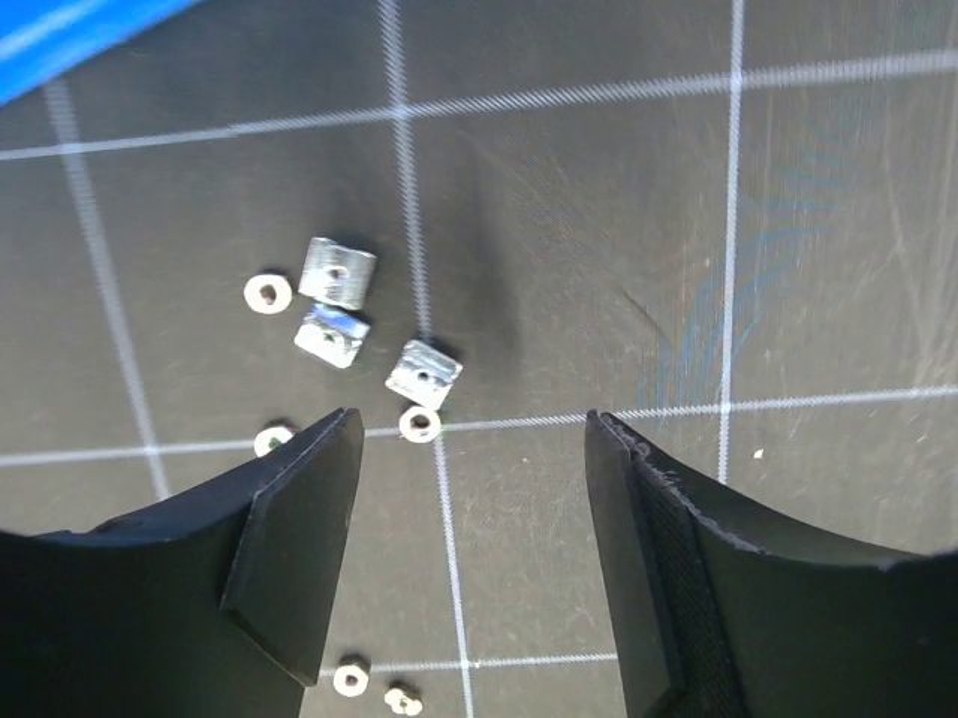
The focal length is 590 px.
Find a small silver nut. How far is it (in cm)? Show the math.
Position in the image: (267, 292)
Edge pixels: (244, 293), (292, 293)
Span in the image = 292 - 244 = 48 px
True span ≈ 1.7 cm
Depth = focal length × true span / span in the image = 590 × 1.7 / 48 = 20.9 cm
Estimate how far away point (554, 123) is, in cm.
18.4
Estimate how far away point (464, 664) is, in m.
0.246
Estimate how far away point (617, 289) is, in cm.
19.9
